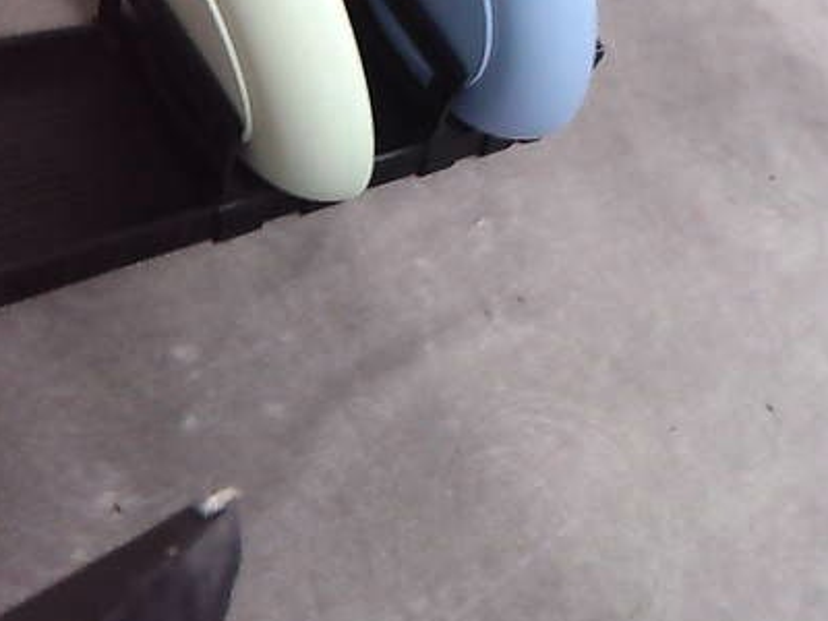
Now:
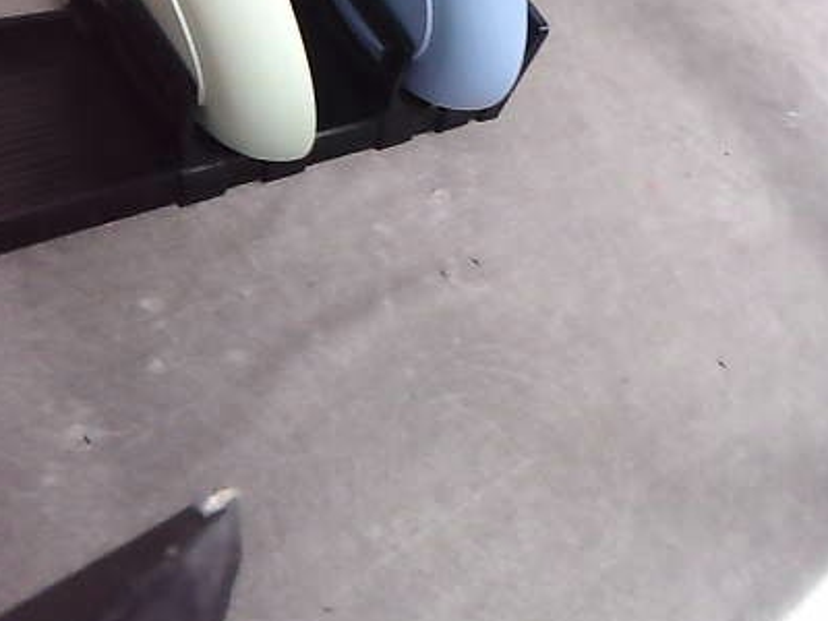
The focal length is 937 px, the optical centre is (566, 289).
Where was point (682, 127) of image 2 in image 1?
[727, 148]
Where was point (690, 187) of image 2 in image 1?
[736, 214]
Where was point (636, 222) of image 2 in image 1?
[682, 253]
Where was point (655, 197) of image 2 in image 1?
[701, 226]
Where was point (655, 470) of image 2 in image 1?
[705, 528]
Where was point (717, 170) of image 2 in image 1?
[763, 195]
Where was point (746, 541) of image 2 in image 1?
[798, 603]
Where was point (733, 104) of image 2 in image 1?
[778, 123]
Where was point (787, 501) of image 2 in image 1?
out of view
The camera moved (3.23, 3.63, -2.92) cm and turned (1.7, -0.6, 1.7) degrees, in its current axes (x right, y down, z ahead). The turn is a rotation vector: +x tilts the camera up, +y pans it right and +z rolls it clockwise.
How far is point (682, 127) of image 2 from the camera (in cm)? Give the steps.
In image 1: (727, 148)
Lens distortion: small
Corrected for the turn = (727, 148) rotated by (-1.7, 0.6, -1.7) degrees = (733, 171)
Disparity in x = 733 - 682 = 51 px
Pixels from centre = 733 - 566 = 167 px
Depth = (focal length · move right - pixels from centre · move ahead) / disparity = (937 · 3.23 - 167 · (-2.92)) / 51 = (3026.51 - (-487.64)) / 51 = 3514.15 / 51 = 68.9 cm
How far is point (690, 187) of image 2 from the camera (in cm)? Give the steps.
In image 1: (736, 214)
Lens distortion: small
Corrected for the turn = (736, 214) rotated by (-1.7, 0.6, -1.7) degrees = (744, 237)
Disparity in x = 744 - 690 = 54 px
Pixels from centre = 744 - 566 = 178 px
Depth = (focal length · move right - pixels from centre · move ahead) / disparity = (937 · 3.23 - 178 · (-2.92)) / 54 = (3026.51 - (-519.76)) / 54 = 3546.27 / 54 = 65.7 cm
